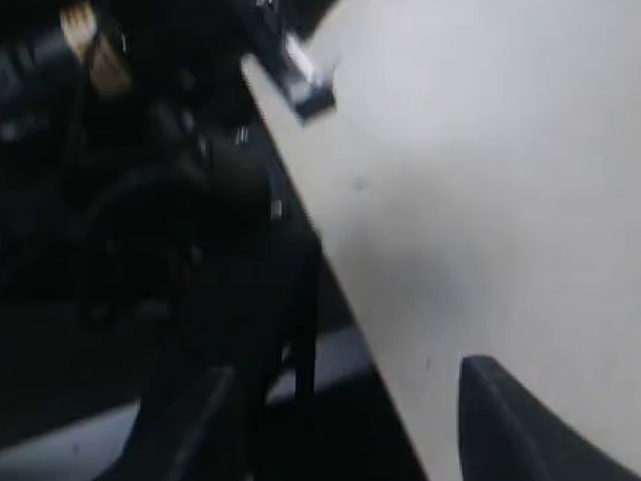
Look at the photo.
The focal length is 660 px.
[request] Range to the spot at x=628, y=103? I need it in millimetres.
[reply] about 424 millimetres
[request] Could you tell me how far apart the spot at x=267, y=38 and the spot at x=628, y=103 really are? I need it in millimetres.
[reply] about 268 millimetres
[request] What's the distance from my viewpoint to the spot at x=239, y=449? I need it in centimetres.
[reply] about 12.0 centimetres
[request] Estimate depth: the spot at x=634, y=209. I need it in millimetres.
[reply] about 407 millimetres
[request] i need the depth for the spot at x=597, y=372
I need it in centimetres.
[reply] about 39.2 centimetres
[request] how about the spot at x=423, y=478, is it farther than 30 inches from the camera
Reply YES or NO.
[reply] NO
